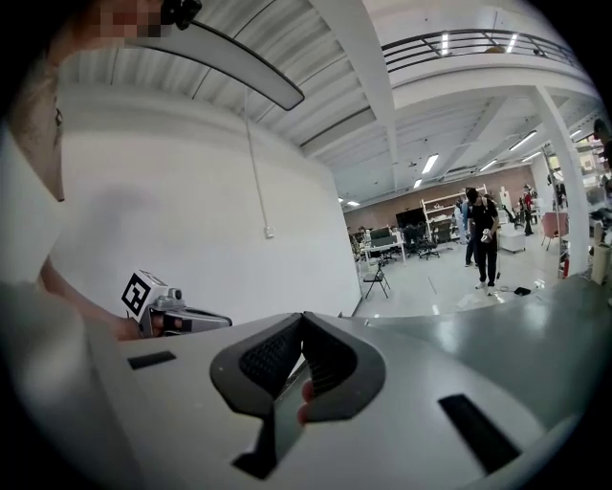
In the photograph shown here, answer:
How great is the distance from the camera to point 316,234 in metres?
1.802

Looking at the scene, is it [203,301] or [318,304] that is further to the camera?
[318,304]

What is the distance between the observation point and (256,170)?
1.204 metres

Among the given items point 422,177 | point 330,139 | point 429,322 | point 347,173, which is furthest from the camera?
point 422,177

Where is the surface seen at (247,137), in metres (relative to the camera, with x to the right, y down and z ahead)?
(-0.569, -1.025, 1.159)

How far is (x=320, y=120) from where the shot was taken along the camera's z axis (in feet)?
4.885

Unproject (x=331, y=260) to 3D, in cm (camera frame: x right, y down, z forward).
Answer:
(35.2, 24.2, 199.4)

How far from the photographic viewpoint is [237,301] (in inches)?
33.59

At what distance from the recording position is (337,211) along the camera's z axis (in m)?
2.561

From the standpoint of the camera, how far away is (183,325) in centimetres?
16.6

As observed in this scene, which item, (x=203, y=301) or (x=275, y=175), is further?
(x=275, y=175)

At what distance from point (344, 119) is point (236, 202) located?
69.05 inches

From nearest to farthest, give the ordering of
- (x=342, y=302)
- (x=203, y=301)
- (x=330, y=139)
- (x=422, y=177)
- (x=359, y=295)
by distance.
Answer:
(x=203, y=301) → (x=330, y=139) → (x=342, y=302) → (x=359, y=295) → (x=422, y=177)

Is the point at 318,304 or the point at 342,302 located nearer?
the point at 318,304

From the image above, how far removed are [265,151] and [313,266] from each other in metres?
1.349

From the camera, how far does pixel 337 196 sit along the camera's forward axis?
2.740 meters

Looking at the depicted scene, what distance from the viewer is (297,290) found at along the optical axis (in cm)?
133.9

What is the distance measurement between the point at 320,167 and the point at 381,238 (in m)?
3.008

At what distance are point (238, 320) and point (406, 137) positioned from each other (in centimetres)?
358.4

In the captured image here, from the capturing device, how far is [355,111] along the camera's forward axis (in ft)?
4.583

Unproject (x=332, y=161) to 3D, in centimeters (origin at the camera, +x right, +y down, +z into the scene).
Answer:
(52.2, -164.3, 264.6)

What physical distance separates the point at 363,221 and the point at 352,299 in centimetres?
357.7

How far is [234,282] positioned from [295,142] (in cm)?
200.2
